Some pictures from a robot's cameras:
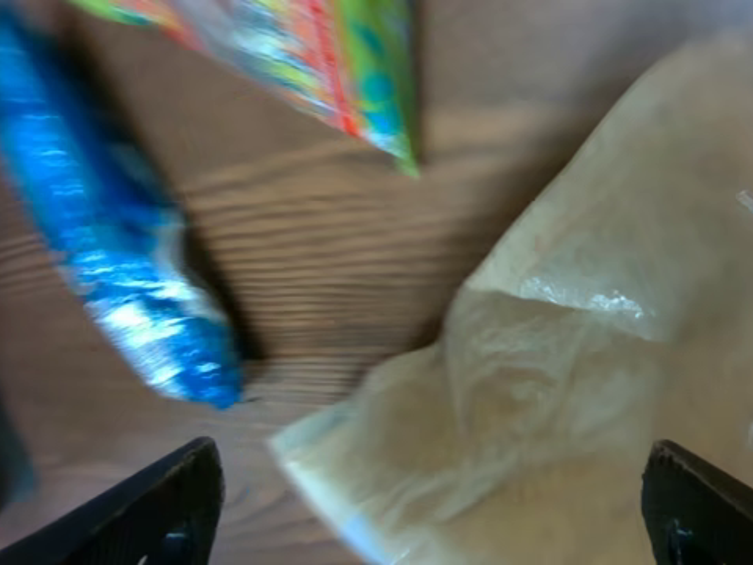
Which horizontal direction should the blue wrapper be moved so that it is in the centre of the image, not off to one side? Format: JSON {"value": "right"}
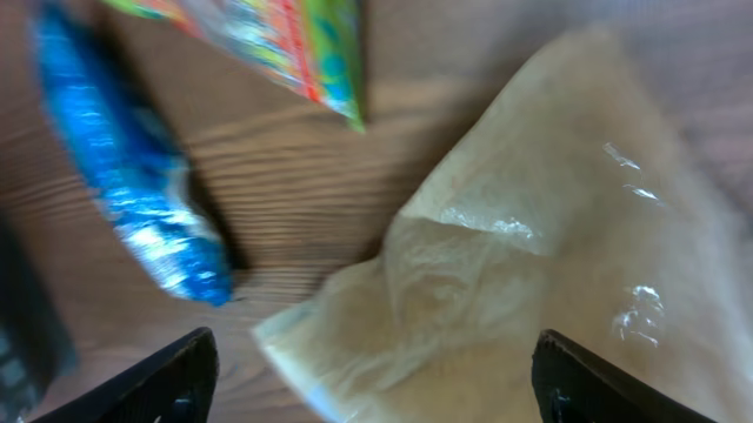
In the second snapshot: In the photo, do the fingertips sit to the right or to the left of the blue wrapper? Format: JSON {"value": "right"}
